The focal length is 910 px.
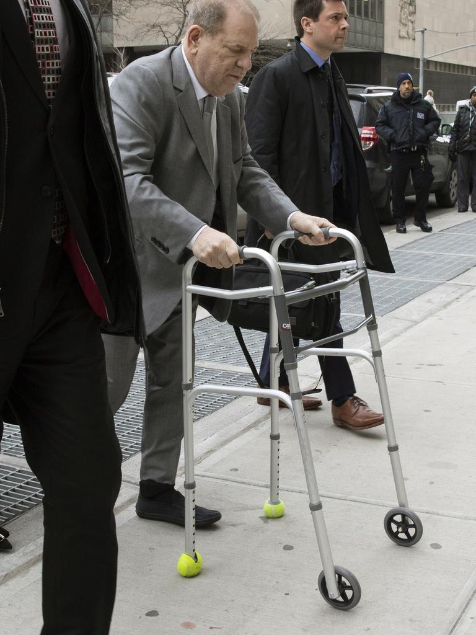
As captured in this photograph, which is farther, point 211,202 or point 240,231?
point 240,231

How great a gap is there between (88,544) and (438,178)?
13307mm

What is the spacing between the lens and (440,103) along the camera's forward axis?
207ft

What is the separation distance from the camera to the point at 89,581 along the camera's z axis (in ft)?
7.20

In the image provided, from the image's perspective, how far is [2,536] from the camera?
11.0 feet

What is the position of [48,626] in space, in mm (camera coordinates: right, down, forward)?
(-457, 745, 2195)

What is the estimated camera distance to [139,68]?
10.5ft

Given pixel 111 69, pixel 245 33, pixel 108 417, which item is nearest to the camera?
pixel 108 417

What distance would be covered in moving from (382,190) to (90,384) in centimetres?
1089

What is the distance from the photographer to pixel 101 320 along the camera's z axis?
229 centimetres

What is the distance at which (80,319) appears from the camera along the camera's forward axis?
221 cm

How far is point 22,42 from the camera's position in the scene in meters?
1.98

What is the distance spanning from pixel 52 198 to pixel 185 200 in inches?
48.7

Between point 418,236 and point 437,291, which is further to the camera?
point 418,236

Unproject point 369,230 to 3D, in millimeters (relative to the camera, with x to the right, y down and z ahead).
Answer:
(649, -426, 4477)

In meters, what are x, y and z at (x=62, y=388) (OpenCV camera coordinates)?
(-0.42, 0.17, 2.16)

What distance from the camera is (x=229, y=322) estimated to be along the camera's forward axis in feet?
13.4

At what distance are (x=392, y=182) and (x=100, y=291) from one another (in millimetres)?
10743

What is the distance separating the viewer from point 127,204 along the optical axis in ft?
7.43

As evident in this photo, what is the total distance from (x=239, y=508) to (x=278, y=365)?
750 mm

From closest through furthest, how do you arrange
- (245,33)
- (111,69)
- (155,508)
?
1. (245,33)
2. (155,508)
3. (111,69)

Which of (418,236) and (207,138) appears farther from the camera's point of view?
(418,236)

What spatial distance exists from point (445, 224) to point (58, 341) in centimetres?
1177
